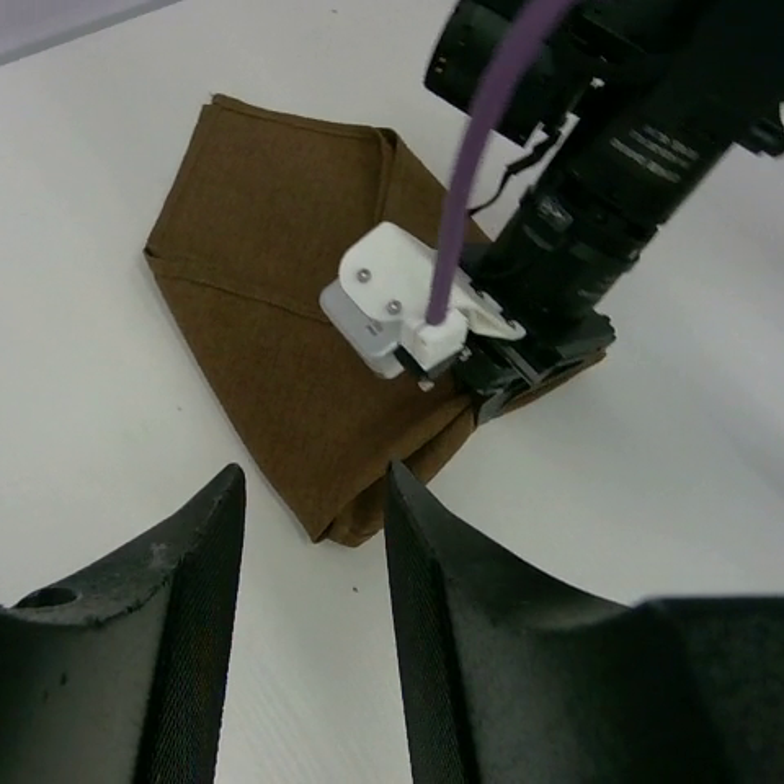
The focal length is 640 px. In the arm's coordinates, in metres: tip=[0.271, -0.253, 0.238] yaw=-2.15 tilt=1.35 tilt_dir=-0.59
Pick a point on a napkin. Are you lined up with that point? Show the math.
Napkin: at (291, 311)
Going straight down, the gripper lands at: (294, 616)
Gap right in the image: about -0.005 m
Gap up in the image: about 0.192 m
Image right, in the arm's axes = (cos(yaw), sin(yaw)) = (cos(-2.15), sin(-2.15)) = (-0.547, -0.837)
Image up, in the arm's axes = (-sin(yaw), cos(yaw)) = (0.837, -0.547)
Move = gap right * image right + gap up * image up = -0.005 * (-0.547, -0.837) + 0.192 * (0.837, -0.547) = (0.163, -0.101) m
Goal = tip + move = (0.271, -0.253) + (0.163, -0.101) = (0.434, -0.354) m
Distance to move = sqrt(0.163^2 + (-0.101)^2) = 0.192 m
Lined up (within 0.02 m)? 0.192 >= 0.02, so no
